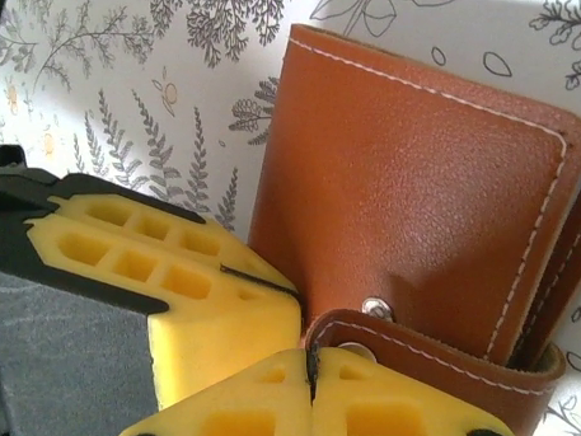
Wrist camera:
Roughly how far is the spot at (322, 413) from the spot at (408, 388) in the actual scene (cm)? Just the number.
1.5

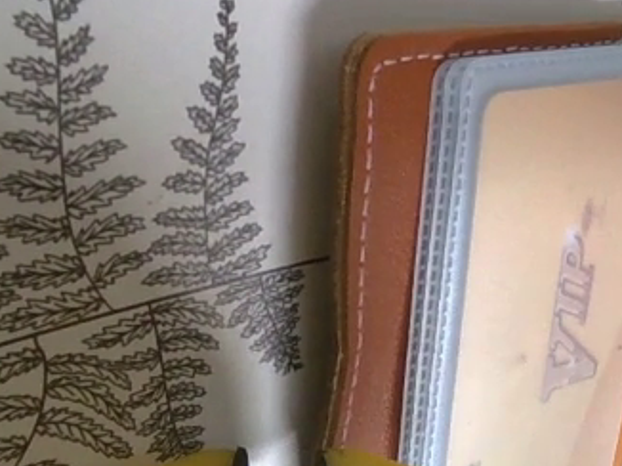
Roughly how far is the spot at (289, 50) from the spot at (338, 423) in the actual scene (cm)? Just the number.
4.9

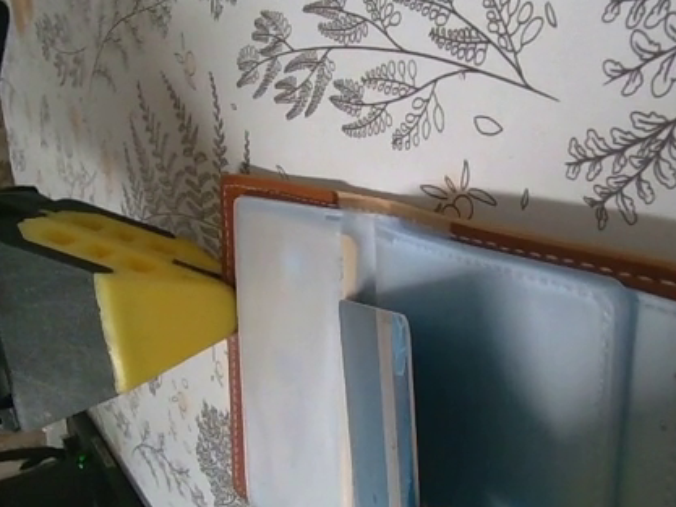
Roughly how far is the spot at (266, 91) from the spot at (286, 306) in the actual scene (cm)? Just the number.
5.7

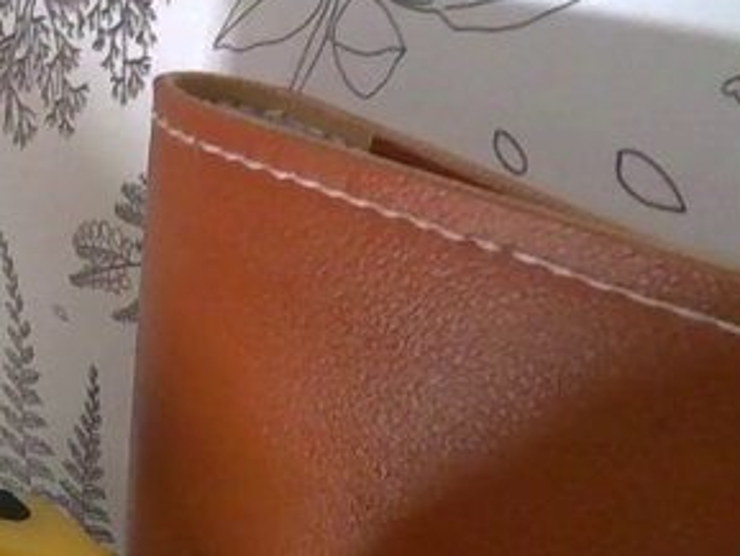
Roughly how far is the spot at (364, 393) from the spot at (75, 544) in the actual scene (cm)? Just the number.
5.3

